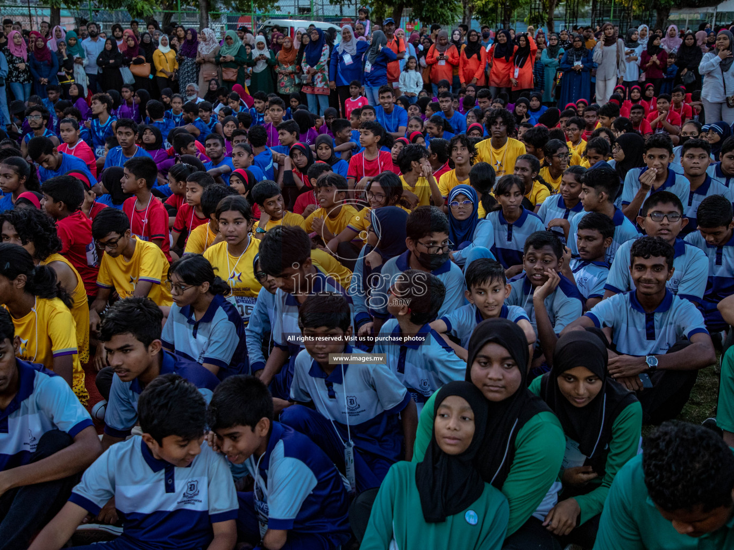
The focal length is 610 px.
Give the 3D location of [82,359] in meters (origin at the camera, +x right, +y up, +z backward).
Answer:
(-1.98, -0.59, -4.24)

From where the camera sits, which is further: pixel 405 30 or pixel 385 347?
pixel 405 30

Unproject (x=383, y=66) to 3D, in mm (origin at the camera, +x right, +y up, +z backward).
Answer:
(306, 3972, -11679)

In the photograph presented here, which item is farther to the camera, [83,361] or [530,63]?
[530,63]

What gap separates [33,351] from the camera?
3.43m

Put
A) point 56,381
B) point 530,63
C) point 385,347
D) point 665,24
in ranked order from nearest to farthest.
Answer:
point 56,381 < point 385,347 < point 530,63 < point 665,24

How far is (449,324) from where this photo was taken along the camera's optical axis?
143 inches

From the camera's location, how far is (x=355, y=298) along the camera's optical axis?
4269 millimetres

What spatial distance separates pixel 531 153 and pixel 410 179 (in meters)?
1.97

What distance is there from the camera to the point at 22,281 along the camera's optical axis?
11.1 feet

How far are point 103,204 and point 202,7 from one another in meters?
14.3

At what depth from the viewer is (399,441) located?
10.2ft

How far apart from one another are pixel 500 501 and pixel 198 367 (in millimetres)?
1619

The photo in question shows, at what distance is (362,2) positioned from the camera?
19063 millimetres

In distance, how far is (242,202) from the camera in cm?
432

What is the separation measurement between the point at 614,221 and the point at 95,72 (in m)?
11.4

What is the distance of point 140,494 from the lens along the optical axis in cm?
247

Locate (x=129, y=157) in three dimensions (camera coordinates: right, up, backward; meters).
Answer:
(-2.99, 1.48, -7.67)

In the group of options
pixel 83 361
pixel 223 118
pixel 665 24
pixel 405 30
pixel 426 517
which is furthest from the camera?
pixel 665 24

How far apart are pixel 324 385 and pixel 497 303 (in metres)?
1.08

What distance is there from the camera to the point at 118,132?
288 inches

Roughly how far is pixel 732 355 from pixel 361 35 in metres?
12.3

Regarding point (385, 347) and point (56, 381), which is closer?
point (56, 381)
